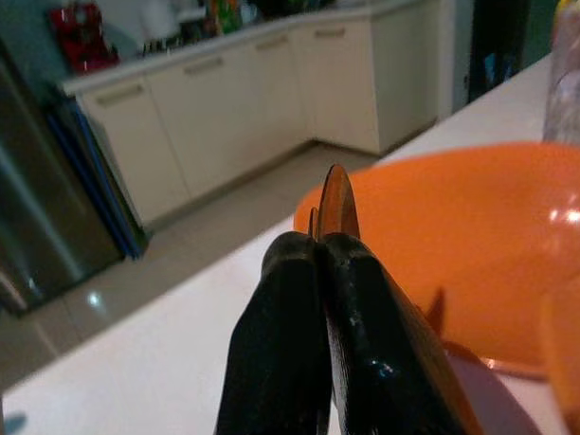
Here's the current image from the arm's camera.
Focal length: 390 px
Q1. Depth of the spot at pixel <300, 329> from the viewer?
A1. Around 2.4 in.

Q2. Between the spot at pixel <500, 394> and the spot at pixel <191, 372>, which is further from where the shot was taken?
A2. The farther one is the spot at pixel <191, 372>.

Q3. I need to know: is the spot at pixel <67, 424> over 13 in from the camera? Answer yes or no.
A3. No

Q4. i need the depth for the spot at pixel <439, 322>
A4. 7.8 in.

Q5. Can you measure the spot at pixel <500, 394> to the spot at pixel <300, 329>?
A5. Roughly 5.9 in in a straight line.

Q6. Where along the depth axis is the spot at pixel <295, 263>, counting from the camera?
A6. I'd say 3.0 in.

Q7. How far away does the spot at pixel <179, 380> sit from the point where this was shot?
A7. It's roughly 8.3 in from the lens.

